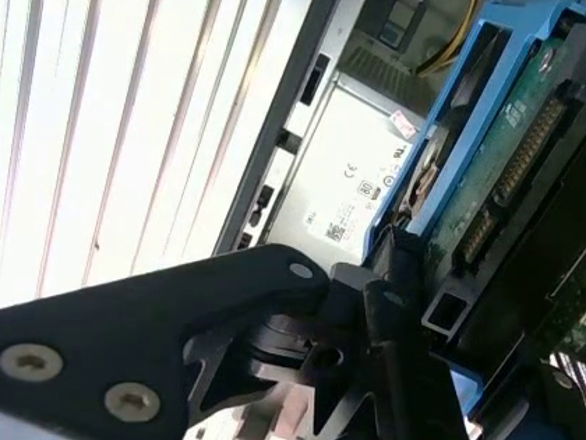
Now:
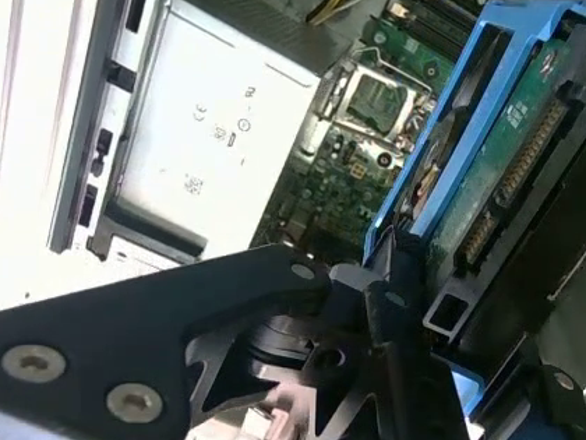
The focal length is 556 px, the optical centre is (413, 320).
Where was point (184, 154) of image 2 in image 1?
[331, 206]
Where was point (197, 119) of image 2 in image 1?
[347, 176]
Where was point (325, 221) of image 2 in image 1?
hidden
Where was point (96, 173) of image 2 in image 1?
[254, 223]
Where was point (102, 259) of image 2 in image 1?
hidden
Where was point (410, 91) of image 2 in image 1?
hidden
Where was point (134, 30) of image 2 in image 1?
[307, 103]
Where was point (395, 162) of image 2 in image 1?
hidden
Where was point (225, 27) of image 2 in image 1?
[383, 98]
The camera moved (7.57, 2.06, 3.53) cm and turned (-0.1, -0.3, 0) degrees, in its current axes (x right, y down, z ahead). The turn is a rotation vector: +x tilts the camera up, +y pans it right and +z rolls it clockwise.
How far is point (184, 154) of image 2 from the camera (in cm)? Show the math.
Same point in image 1: (331, 206)
Lens distortion: small
Corrected for the turn = (331, 206) rotated by (0.1, 0.3, 0) degrees = (334, 205)
Disparity in x = 334 - 184 = 150 px
Pixels from centre = 334 - 413 = -79 px
Depth = (focal length * move right - pixels from centre * move ahead) / disparity = (556 * 7.57 - (-79) * 3.53) / 150 = (4208.92 - (-278.87)) / 150 = 4487.79 / 150 = 29.9 cm
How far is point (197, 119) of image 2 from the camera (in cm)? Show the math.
Same point in image 1: (347, 176)
Lens distortion: small
Corrected for the turn = (347, 176) rotated by (0.1, 0.3, 0) degrees = (350, 175)
Disparity in x = 350 - 197 = 153 px
Pixels from centre = 350 - 413 = -63 px
Depth = (focal length * move right - pixels from centre * move ahead) / disparity = (556 * 7.57 - (-63) * 3.53) / 153 = (4208.92 - (-222.39)) / 153 = 4431.31 / 153 = 29.0 cm
